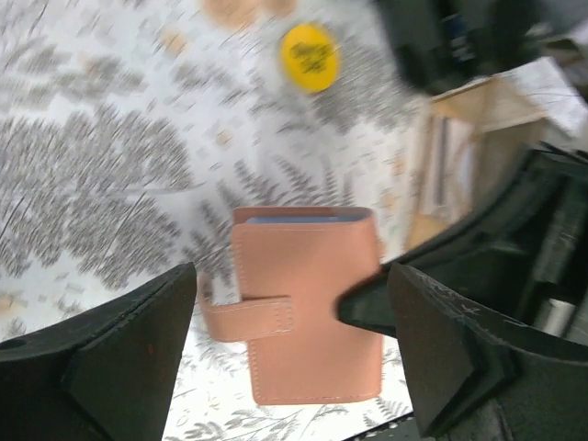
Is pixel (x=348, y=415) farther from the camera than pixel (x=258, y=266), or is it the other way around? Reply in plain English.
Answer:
Pixel (x=348, y=415).
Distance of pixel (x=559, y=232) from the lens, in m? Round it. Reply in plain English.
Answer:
0.15 m or so.
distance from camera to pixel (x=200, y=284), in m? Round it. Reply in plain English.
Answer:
That's 0.26 m.
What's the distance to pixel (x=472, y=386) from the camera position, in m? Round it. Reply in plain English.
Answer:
Looks like 0.08 m.
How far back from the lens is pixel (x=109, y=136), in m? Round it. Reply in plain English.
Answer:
It's 0.24 m away.
